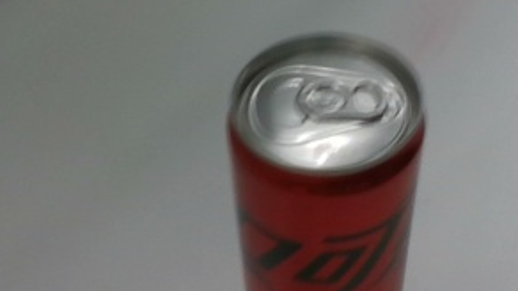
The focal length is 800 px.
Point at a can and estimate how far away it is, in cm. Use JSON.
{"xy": [327, 110], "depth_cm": 20.8}
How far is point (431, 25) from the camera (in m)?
0.406
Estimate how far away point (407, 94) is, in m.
0.214
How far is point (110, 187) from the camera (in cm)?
36.6
